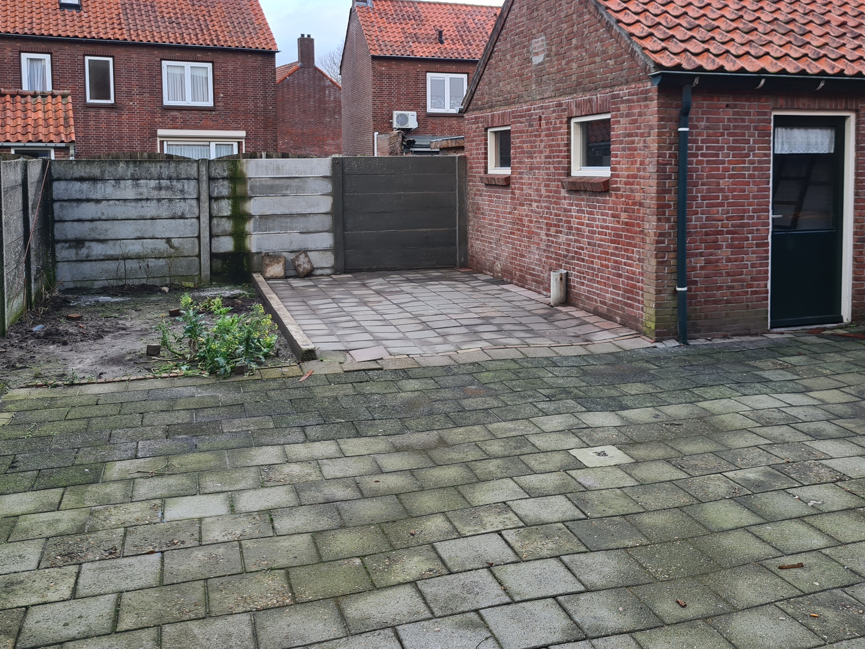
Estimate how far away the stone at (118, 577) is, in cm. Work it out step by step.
Edges: (77, 580), (160, 568)
Physical size ≈ 33.6 cm
Apparent size = sqrt((160 - 77)^2 + (580 - 568)^2) = 84 px
Focal length ≈ 860 px
Depth = focal length * physical size / apparent size = 860 * 33.6 / 84 = 344.0 cm
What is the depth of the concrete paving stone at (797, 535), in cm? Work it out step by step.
Edges: (751, 528), (833, 542)
Physical size ≈ 37.1 cm
Apparent size = sqrt((833 - 751)^2 + (542 - 528)^2) = 83 px
Depth = focal length * physical size / apparent size = 860 * 37.1 / 83 = 384.4 cm
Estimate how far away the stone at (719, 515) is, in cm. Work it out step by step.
Edges: (686, 512), (762, 519)
Physical size ≈ 36.7 cm
Apparent size = sqrt((762 - 686)^2 + (519 - 512)^2) = 76 px
Depth = focal length * physical size / apparent size = 860 * 36.7 / 76 = 415.3 cm
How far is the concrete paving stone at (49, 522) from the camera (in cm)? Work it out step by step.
Edges: (14, 528), (86, 520)
Physical size ≈ 33.4 cm
Apparent size = sqrt((86 - 14)^2 + (528 - 520)^2) = 72 px
Depth = focal length * physical size / apparent size = 860 * 33.4 / 72 = 398.9 cm
